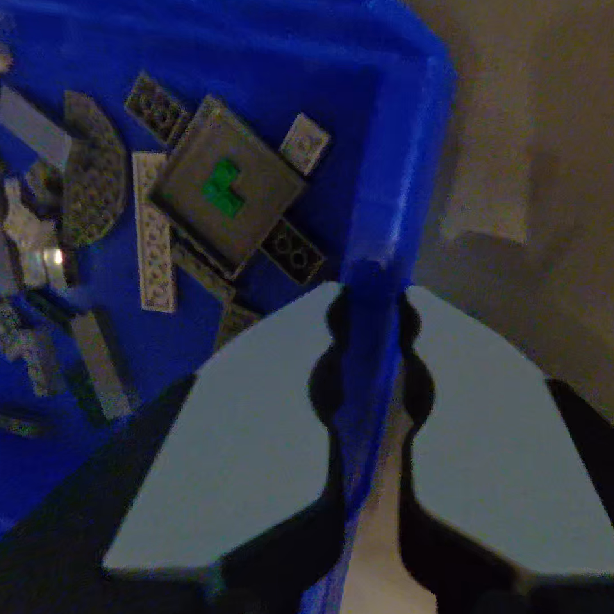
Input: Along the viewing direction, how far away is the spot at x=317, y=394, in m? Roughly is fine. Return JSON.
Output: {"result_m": 0.10}
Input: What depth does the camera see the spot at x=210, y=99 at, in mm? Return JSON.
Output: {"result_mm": 184}
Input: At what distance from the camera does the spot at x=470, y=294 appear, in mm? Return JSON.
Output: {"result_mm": 180}
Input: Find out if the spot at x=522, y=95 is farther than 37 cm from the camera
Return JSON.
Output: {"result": false}
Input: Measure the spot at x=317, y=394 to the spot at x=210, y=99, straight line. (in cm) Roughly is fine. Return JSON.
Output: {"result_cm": 13}
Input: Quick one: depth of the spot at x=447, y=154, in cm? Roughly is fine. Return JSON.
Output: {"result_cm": 18}
